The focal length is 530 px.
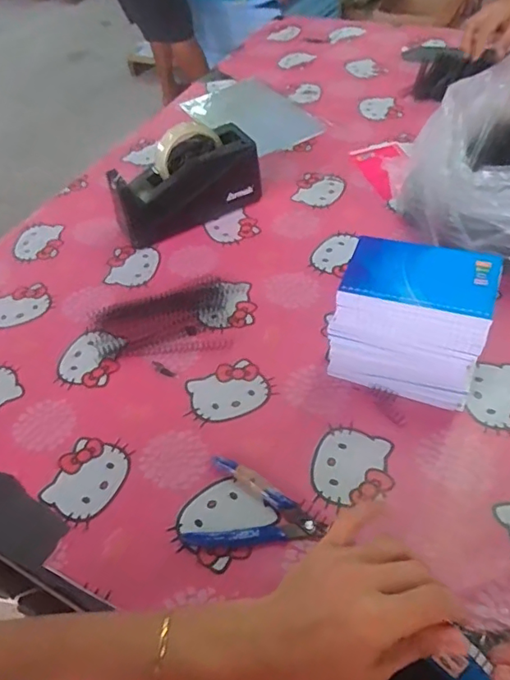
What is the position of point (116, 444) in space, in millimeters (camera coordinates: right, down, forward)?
(-140, 106, 537)

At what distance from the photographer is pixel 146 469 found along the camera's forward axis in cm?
51.6

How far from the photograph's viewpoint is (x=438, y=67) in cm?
100.6

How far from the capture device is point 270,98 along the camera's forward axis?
1.007m

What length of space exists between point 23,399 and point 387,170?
59.8 centimetres

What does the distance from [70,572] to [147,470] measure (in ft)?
0.356

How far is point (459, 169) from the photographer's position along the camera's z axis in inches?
23.29

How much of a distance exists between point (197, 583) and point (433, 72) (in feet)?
3.208

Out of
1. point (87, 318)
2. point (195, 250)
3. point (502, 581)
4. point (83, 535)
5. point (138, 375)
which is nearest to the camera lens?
point (502, 581)

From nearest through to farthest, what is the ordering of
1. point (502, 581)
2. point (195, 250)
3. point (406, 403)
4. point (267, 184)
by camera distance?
1. point (502, 581)
2. point (406, 403)
3. point (195, 250)
4. point (267, 184)

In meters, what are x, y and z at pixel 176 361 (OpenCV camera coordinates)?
(-0.089, 0.025, 0.602)

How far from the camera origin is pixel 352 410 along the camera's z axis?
1.748ft

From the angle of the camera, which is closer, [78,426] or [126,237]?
[78,426]

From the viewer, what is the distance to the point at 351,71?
3.501ft

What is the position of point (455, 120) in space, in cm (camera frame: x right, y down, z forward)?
(23.7, -26.0, 63.1)

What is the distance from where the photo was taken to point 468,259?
1.593 ft

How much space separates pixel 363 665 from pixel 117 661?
14.4 centimetres

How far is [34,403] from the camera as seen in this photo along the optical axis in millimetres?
583

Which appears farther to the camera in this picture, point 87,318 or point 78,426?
point 87,318

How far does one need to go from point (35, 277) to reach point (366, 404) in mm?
477

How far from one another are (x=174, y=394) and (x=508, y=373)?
0.349 m

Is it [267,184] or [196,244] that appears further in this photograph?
[267,184]

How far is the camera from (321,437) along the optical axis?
20.36 inches
